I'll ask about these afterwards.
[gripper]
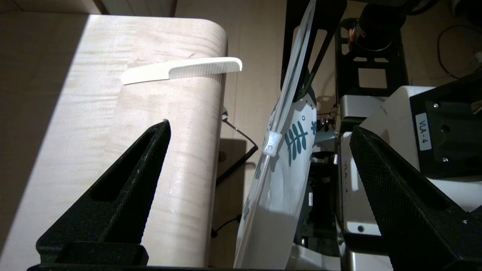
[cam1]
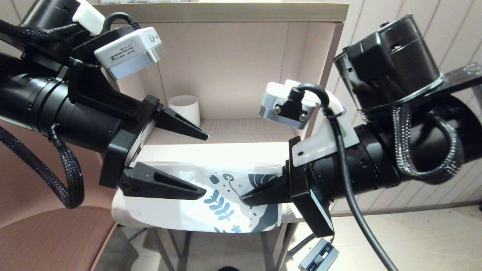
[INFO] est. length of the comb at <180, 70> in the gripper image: 17 cm.
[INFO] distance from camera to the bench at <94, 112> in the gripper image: 32 cm.
